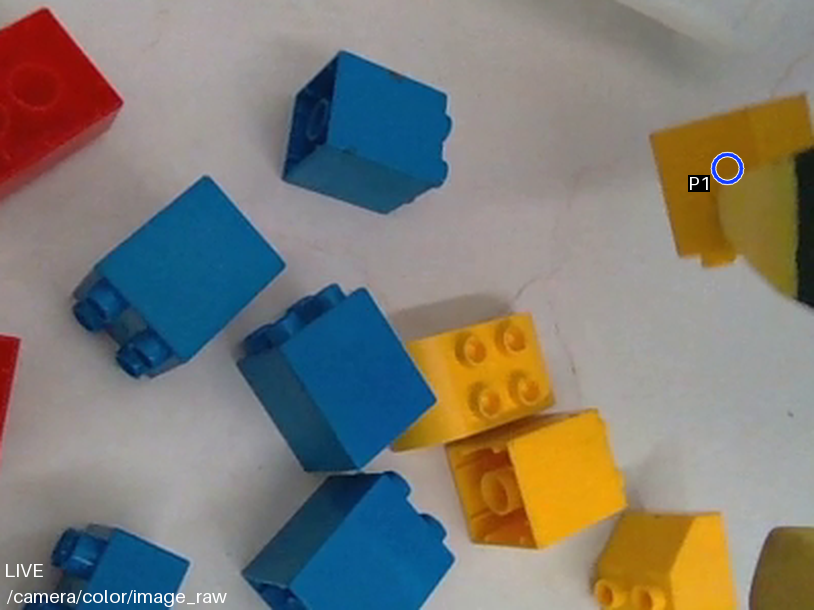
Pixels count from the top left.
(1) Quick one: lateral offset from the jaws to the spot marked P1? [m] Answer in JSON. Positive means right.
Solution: {"right_m": 0.104}
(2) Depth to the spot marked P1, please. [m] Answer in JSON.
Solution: {"value_m": 0.218}
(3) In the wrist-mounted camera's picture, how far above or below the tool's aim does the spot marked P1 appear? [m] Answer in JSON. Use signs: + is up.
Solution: {"up_m": 0.004}
